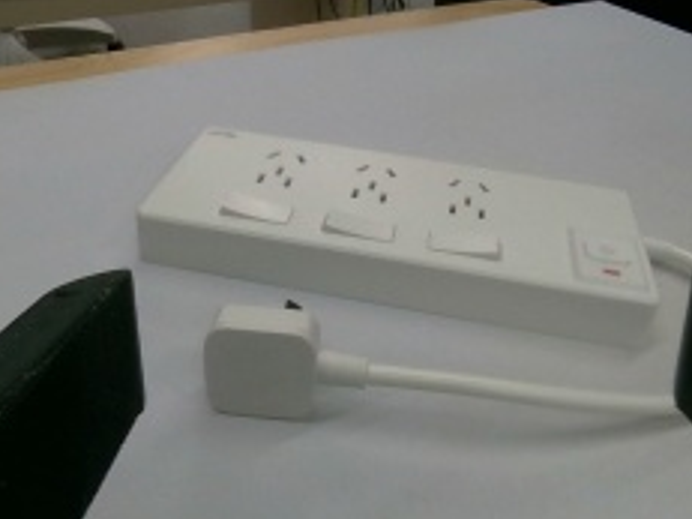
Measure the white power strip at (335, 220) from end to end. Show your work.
True size ≈ 20.9 cm
Opposite edges: (154, 190), (650, 273)
Size in the image = √((650 - 154)² + (273 - 190)²) = 503 px
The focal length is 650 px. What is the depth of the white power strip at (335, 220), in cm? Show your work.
Distance = focal length · true size / size in the image = 650 · 20.9 / 503 = 27.0 cm
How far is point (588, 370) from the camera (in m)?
0.25
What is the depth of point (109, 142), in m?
0.37
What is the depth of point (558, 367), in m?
0.25
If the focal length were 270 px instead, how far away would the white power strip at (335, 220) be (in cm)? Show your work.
Distance = focal length · true size / size in the image = 270 · 20.9 / 503 = 11.2 cm
